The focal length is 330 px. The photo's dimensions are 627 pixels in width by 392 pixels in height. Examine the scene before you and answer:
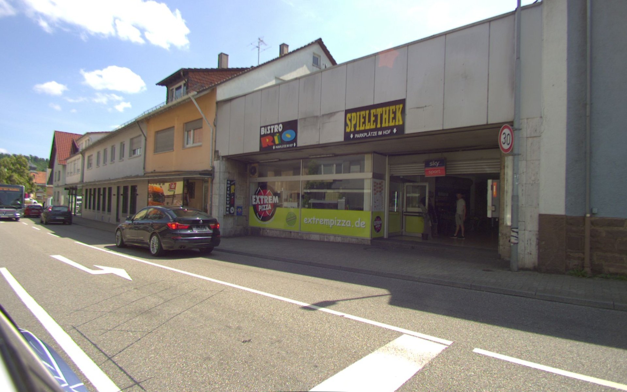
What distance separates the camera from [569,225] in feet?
22.0

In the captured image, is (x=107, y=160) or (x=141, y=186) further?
(x=107, y=160)

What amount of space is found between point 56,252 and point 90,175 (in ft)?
83.9

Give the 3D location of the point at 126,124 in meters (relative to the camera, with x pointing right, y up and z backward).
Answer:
(-12.84, 4.82, -22.93)

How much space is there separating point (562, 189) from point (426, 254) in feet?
12.0

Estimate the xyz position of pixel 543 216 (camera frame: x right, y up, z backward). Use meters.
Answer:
(5.00, -0.45, -6.94)

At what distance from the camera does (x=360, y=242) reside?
11450 millimetres

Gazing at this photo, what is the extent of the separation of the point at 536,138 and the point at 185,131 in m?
15.4

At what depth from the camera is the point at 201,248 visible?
358 inches

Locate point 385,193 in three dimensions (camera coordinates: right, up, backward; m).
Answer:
(2.81, 0.06, -11.93)

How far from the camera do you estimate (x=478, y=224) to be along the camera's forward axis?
1871cm

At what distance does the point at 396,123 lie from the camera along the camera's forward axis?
30.5ft

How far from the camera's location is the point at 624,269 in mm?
6132

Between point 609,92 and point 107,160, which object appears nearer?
point 609,92

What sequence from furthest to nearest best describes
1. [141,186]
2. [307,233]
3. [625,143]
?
[141,186] > [307,233] > [625,143]

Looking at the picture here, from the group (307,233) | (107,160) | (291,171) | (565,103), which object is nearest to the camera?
(565,103)

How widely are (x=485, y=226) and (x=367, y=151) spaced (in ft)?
33.7

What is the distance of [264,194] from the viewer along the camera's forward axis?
14874mm

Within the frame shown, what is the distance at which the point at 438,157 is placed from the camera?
1084 cm

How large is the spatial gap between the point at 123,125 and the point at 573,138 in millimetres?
25355

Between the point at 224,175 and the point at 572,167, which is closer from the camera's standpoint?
the point at 572,167

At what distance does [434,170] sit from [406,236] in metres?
3.78

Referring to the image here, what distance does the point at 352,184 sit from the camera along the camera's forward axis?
55.2 feet
